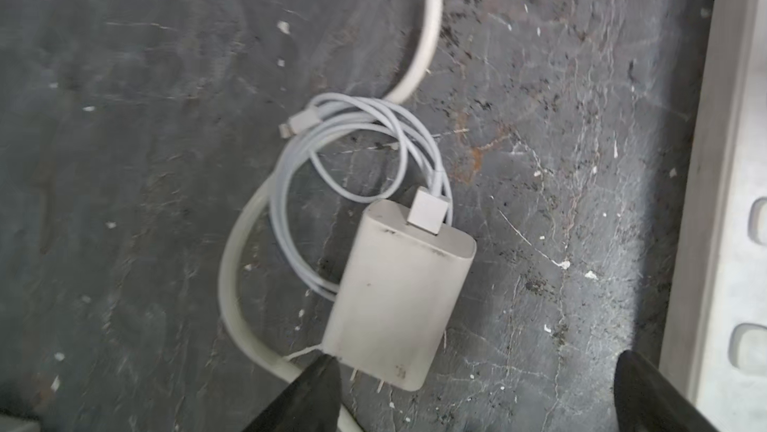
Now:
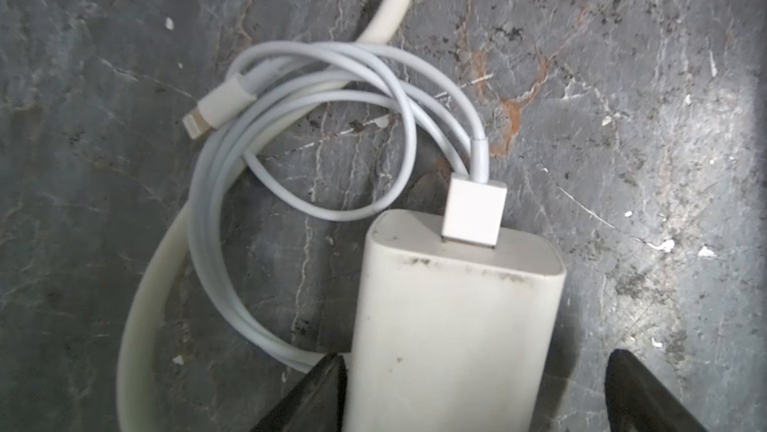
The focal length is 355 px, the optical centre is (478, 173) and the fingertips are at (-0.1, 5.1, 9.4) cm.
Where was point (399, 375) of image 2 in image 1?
[366, 294]
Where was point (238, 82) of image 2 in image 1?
[313, 111]
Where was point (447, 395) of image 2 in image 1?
[390, 313]
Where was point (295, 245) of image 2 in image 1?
[329, 212]
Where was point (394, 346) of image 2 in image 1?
[366, 276]
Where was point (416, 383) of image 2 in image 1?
[375, 301]
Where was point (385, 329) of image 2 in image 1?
[363, 265]
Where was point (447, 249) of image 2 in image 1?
[407, 228]
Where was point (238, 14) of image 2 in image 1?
[321, 64]
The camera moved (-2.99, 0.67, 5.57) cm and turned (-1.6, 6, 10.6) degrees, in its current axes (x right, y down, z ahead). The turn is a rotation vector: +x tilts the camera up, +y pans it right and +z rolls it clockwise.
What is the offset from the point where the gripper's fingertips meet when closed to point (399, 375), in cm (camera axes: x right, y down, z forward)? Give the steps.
Match in image 1: (366, 294)
Lens distortion: small
With the camera's turn undone = (366, 294) rotated by (1.6, -6, -10.6) degrees = (350, 310)
Shift in y = 310 − 375 = -65 px
Pixels from centre = 310 − 173 = 137 px
Depth = (focal length × move down − pixels from centre × move ahead) / shift = (355 × 0.67 − 137 × 5.57) / (-65) = (237.85 − 763.09) / (-65) = -525.24 / (-65) = 8.1 cm
Right of the camera ≈ -1.8 cm
Down from the camera ≈ 4.3 cm
From the fingertips = (right, down, depth) − fingertips = (-1.8, 4.3, 8.1) − (-0.1, 5.1, 9.4) = (-1.7, -0.8, -1.3) cm
Would closing now pinch that exact spot? maybe
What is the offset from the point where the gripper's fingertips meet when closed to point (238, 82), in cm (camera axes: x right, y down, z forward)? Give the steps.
Match in image 1: (313, 111)
Lens distortion: small
With the camera's turn undone = (313, 111) rotated by (1.6, -6, -10.6) degrees = (254, 134)
Shift in y = 134 − 82 = 52 px
Pixels from centre = 134 − 173 = -39 px
Depth = (focal length × move down − pixels from centre × move ahead) / shift = (355 × 0.67 − (-39) × 5.57) / 52 = (237.85 − (-217.23)) / 52 = 455.08 / 52 = 8.8 cm
Right of the camera = (x − centre x) × depth / focal length = (238 − 478) × 8.8 / 355 = -5.9 cm
Down from the camera = (y − centre y) × depth / focal length = (82 − 173) × 8.8 / 355 = -2.3 cm
From the fingertips = (right, down, depth) − fingertips = (-5.9, -2.3, 8.8) − (-0.1, 5.1, 9.4) = (-5.8, -7.4, -0.6) cm
Would closing now pinch that exact spot? no
